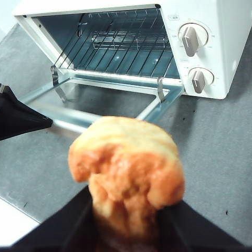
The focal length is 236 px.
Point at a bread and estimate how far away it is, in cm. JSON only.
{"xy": [126, 173], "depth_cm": 8.0}
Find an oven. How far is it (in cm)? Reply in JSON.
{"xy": [226, 47], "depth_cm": 29.7}
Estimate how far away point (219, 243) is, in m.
0.066
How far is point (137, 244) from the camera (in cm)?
8.5
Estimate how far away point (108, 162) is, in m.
0.083
